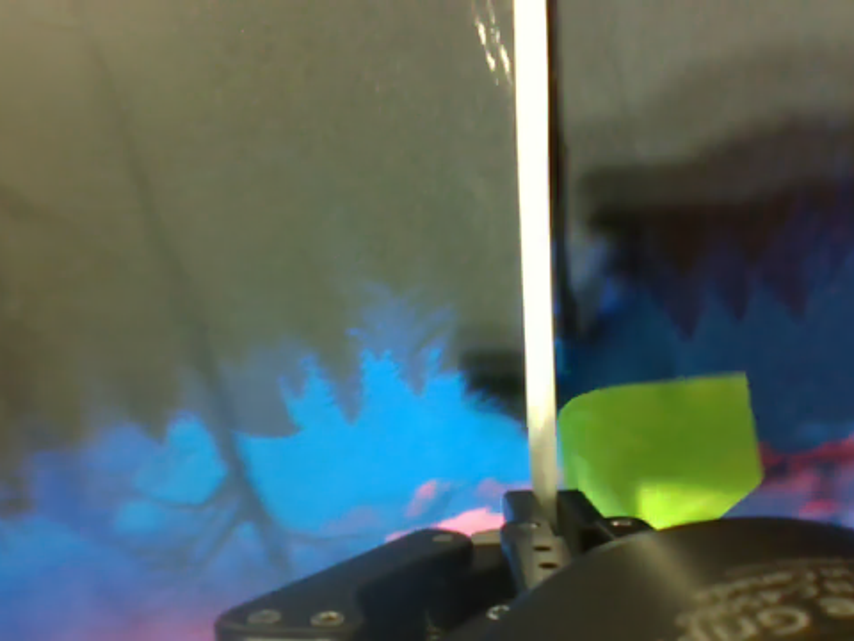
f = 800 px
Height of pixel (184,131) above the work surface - 0.0 centimetres.
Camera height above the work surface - 37.1 centimetres.
